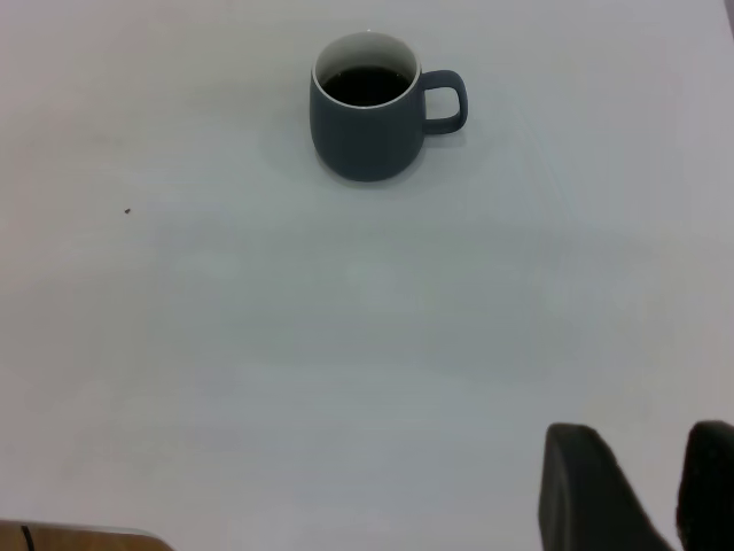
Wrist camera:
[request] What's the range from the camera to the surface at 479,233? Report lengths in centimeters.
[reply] 55.6 cm
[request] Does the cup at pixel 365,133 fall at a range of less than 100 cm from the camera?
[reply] Yes
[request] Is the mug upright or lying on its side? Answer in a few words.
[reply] It is upright
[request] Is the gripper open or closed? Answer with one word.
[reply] Open
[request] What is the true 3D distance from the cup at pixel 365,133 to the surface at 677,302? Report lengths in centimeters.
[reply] 26.6 cm
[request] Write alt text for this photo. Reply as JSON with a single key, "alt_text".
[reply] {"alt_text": "A dark grey mug with dark liquid inside on a white surface, with black gripper fingers at the lower right."}
